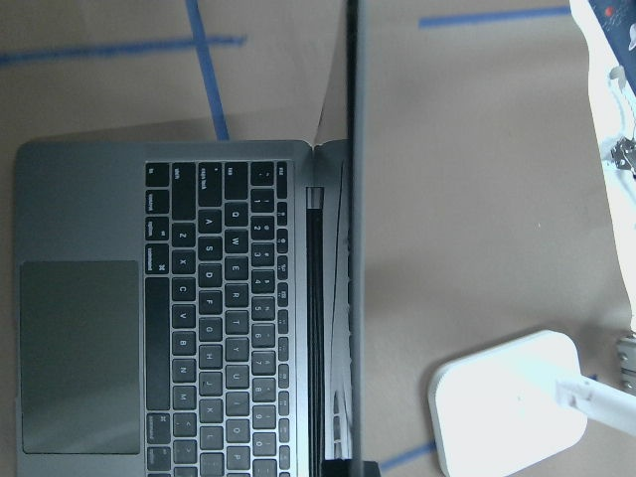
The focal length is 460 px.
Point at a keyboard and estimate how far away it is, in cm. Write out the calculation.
Pixel: (220, 228)
Edges: (145, 319), (292, 318)
Apparent size = sqrt((292 - 145)**2 + (319 - 318)**2) = 147 px
Physical size ~ 9.9 cm
Distance from the camera = focal length * physical size / apparent size = 460 * 9.9 / 147 = 31.0 cm
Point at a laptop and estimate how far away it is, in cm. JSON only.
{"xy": [189, 272], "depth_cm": 31.3}
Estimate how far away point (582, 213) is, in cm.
50.4
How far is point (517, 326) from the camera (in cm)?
47.3
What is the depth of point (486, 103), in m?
0.465
